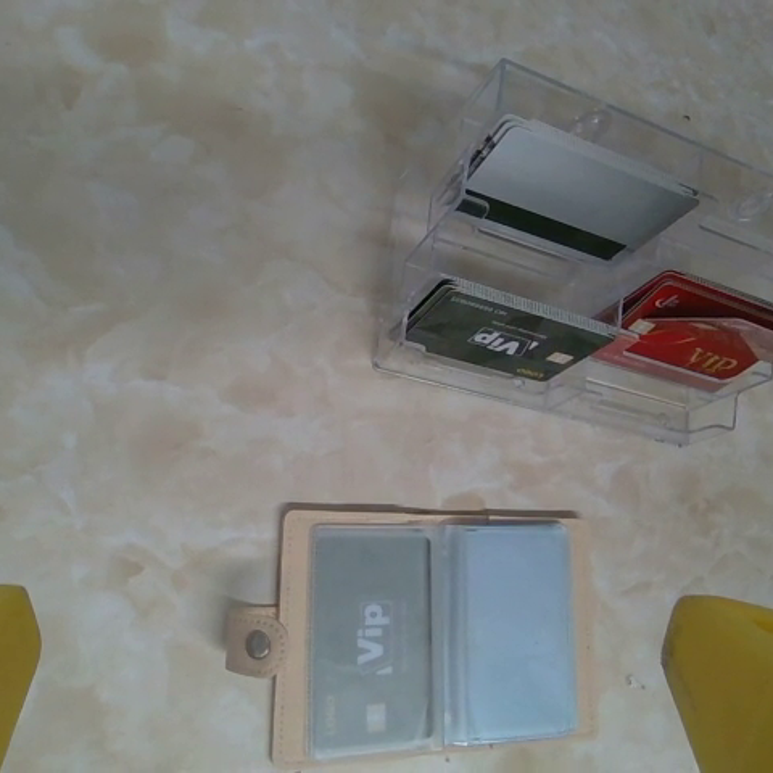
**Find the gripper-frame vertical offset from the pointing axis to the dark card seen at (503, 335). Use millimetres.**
Down by 33mm.

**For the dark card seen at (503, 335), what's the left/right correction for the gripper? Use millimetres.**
Right by 70mm.

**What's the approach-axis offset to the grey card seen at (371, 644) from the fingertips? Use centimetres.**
Approx. 12.7cm.

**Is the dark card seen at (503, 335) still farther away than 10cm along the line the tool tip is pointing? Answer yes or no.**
Yes.

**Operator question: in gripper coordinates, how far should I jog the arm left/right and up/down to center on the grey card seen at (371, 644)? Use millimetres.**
Right by 9mm / down by 145mm.

